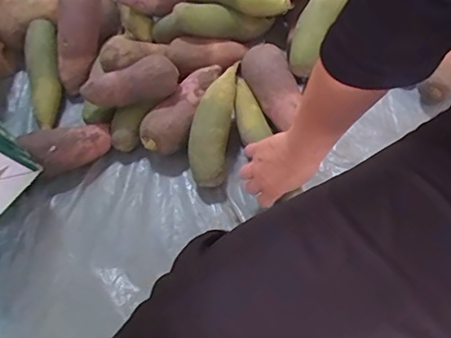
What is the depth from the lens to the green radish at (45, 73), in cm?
80.6
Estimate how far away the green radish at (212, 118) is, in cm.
73.0
